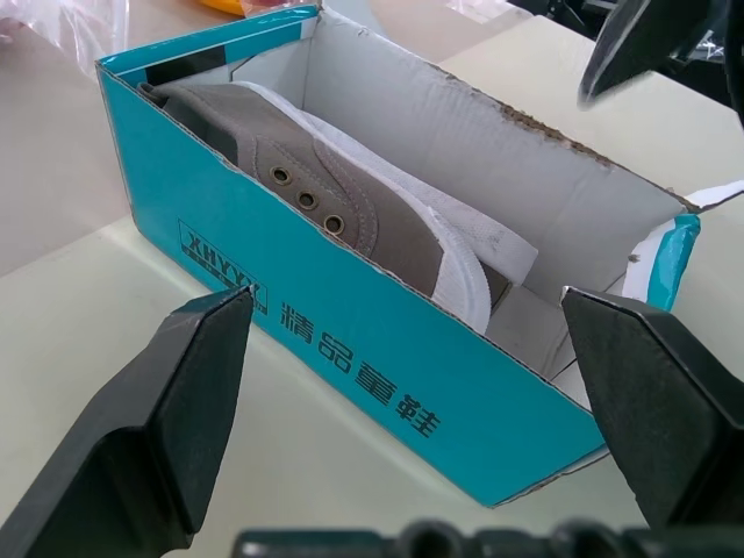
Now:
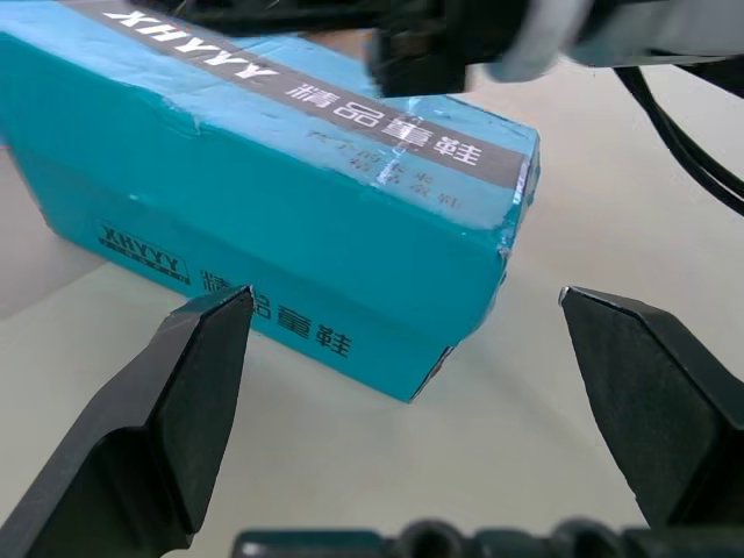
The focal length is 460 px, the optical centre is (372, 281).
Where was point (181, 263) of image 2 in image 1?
moved
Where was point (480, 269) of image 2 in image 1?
moved
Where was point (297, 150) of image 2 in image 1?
moved
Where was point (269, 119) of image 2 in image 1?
moved
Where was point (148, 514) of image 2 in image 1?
on the gripper
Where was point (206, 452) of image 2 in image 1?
on the gripper
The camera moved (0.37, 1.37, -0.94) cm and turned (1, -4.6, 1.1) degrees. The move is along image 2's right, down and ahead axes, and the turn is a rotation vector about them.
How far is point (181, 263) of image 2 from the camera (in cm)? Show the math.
Same point in image 1: it moved, so can't triangulate
Estimated depth ≈ 18.5 cm
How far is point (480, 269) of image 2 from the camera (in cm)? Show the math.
Same point in image 1: it moved, so can't triangulate
Estimated depth ≈ 13.6 cm
